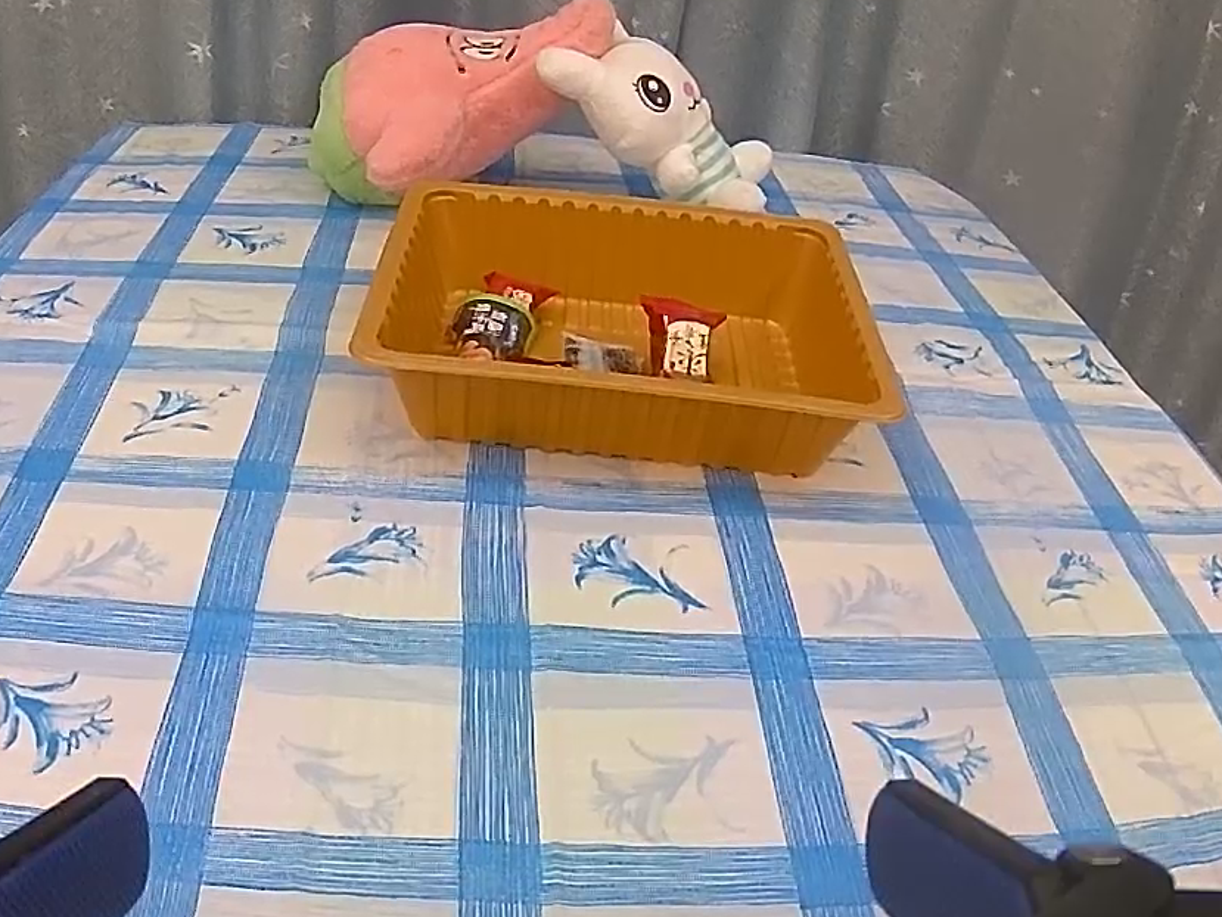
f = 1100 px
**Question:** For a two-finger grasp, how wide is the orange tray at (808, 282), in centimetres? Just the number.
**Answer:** 27.6

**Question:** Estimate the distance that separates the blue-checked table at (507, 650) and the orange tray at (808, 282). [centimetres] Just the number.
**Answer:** 34.7

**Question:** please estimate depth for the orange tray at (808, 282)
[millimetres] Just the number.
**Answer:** 666

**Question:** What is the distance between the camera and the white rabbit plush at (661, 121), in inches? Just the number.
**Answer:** 29.3

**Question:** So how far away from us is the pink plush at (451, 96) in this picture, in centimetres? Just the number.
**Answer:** 75.4

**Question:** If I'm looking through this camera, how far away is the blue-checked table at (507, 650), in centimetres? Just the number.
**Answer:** 46.1

